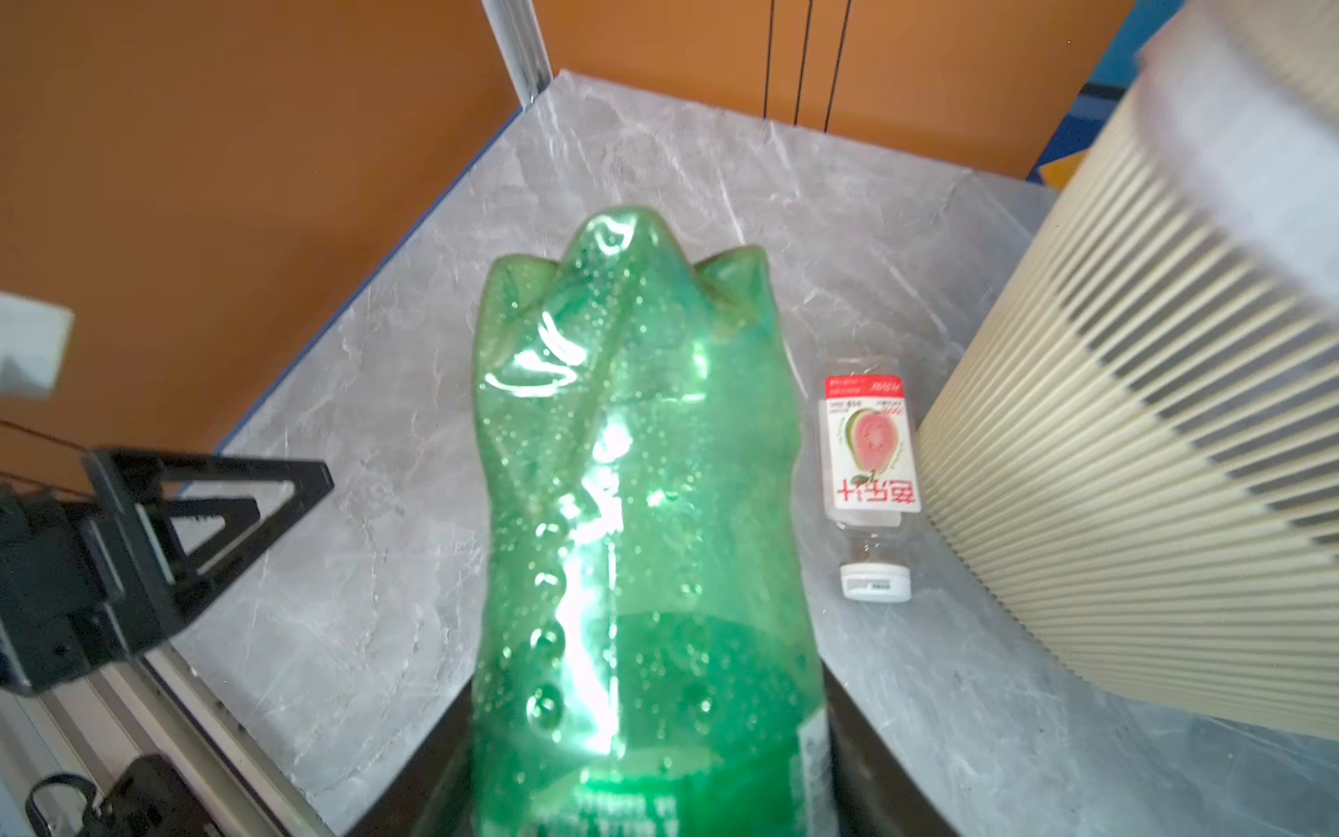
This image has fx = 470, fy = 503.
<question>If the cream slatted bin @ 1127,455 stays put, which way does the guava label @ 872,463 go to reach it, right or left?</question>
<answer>Right.</answer>
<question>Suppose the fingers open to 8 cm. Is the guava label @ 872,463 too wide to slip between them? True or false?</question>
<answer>False.</answer>
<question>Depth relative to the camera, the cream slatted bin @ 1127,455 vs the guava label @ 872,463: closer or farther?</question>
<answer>Closer.</answer>
